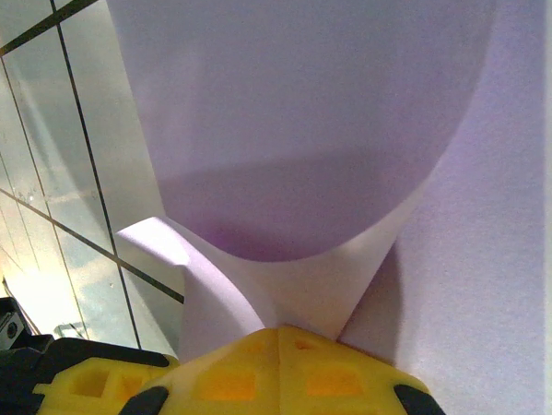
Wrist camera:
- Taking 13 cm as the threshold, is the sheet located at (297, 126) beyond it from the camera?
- No
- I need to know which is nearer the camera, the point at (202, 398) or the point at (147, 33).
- The point at (202, 398) is closer.
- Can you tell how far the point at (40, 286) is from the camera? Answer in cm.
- It's roughly 34.5 cm from the lens.
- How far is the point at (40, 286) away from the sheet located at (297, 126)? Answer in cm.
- Roughly 37.2 cm in a straight line.
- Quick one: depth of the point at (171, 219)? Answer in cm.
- The point at (171, 219) sits about 11.6 cm away.
